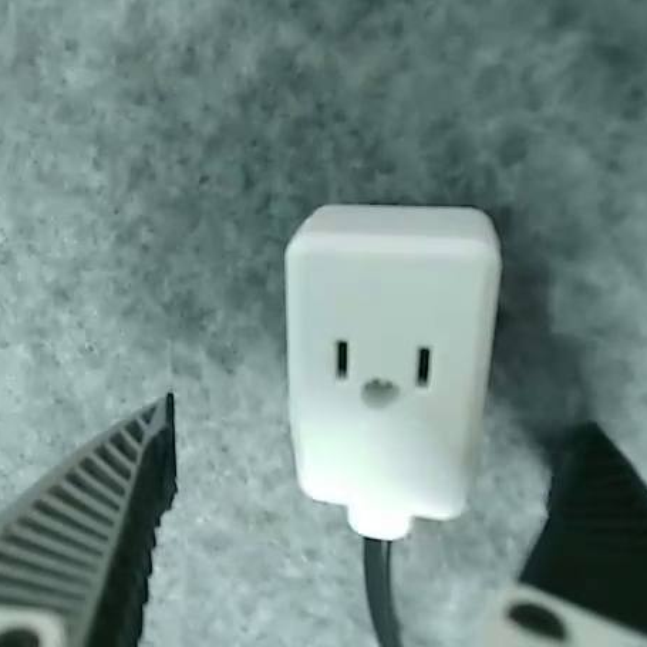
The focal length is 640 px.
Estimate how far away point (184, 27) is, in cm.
10.9
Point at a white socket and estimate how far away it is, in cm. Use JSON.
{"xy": [394, 356], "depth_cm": 9.5}
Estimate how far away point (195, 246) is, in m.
0.123
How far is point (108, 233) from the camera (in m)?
0.128
